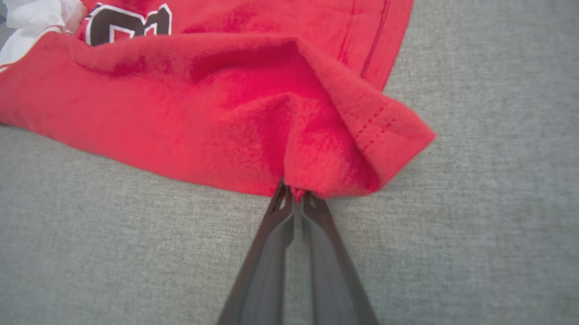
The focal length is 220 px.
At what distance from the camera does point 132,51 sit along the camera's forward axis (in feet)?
0.42

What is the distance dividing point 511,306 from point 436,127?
70 mm

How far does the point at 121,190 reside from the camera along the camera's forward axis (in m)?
0.12

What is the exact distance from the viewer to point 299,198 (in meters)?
0.09

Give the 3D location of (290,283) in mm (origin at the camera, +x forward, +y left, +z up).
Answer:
(91, 0, -50)

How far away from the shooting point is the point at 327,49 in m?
0.12

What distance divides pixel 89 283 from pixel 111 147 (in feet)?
0.25

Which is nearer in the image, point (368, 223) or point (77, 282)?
point (368, 223)

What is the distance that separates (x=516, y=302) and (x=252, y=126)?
119mm

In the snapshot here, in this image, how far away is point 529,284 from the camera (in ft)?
0.24

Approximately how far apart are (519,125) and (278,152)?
0.332 ft

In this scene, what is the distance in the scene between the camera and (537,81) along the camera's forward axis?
92 millimetres

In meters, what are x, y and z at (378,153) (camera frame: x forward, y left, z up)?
(0.082, -0.033, 0.003)

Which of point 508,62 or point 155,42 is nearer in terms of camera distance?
point 508,62

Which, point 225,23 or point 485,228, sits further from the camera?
point 225,23

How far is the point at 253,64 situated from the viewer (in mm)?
110

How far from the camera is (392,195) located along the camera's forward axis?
0.09 m
